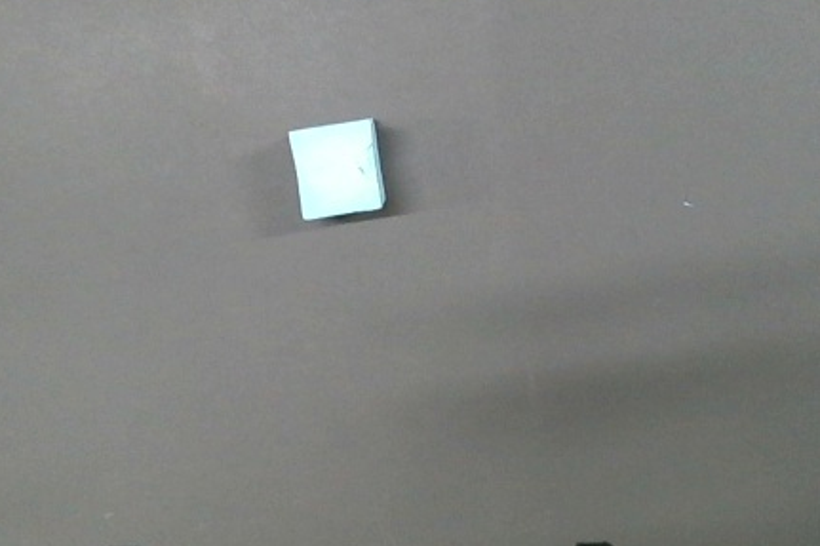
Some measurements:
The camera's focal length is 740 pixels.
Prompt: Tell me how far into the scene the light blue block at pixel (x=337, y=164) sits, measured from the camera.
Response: 20.2 inches.

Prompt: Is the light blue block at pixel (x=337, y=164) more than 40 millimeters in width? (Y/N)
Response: Y.

